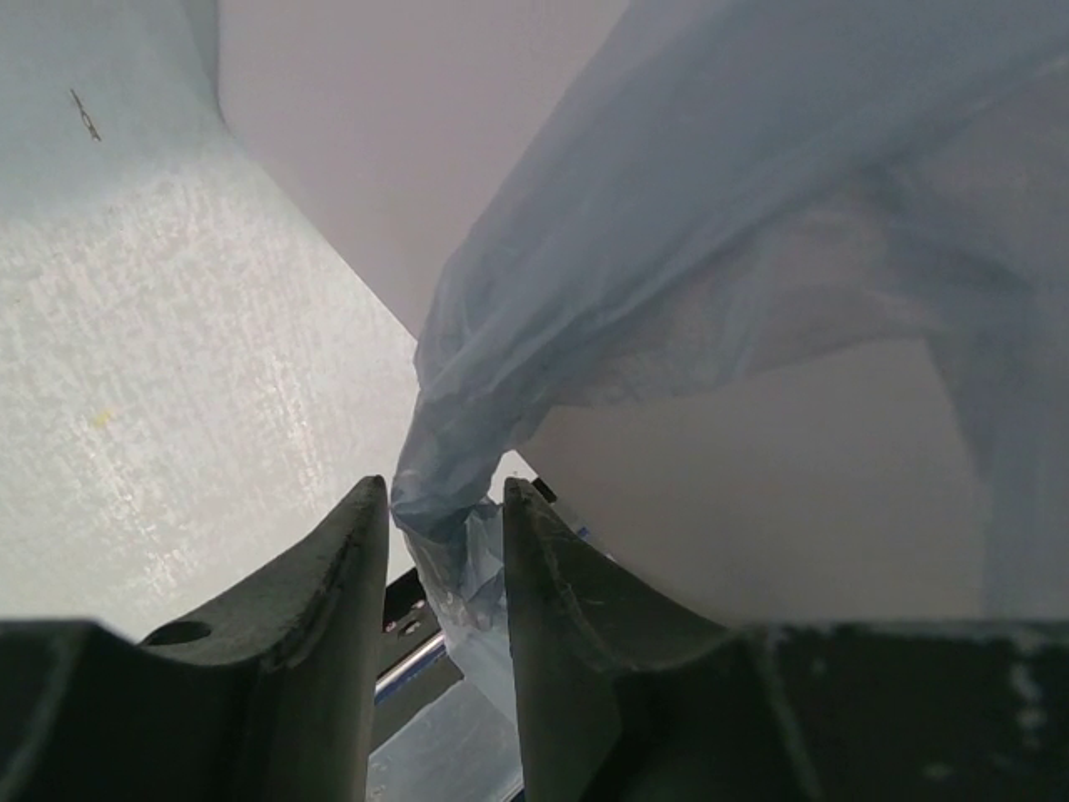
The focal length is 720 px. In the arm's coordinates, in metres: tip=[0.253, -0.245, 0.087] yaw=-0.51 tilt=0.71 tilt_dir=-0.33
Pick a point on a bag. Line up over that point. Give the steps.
Bag: pixel (448, 485)
Going straight down, the gripper lands at: (254, 316)
Error right in the image ≈ -0.008 m (measured parallel to the ground, though from here the point appears right of the landing spot)
Error up in the image ≈ 0.018 m (measured parallel to the ground, though from here the point appears below the landing spot)
Image right, in the arm's axes = (cos(yaw), sin(yaw)) = (cos(-0.51), sin(-0.51)) = (0.873, -0.488)
Image up, in the arm's axes = (-sin(yaw), cos(yaw)) = (0.488, 0.873)
Move = error right × image right + error up × image up = -0.008 × (0.873, -0.488) + 0.018 × (0.488, 0.873) = (0.002, 0.020) m
Target = tip + move = (0.253, -0.245) + (0.002, 0.020) = (0.255, -0.225) m
Distance to move = √(0.002² + 0.020²) = 0.02010 m
Lined up to begin with (within 0.02 m)? 0.02010 ≥ 0.02, so no
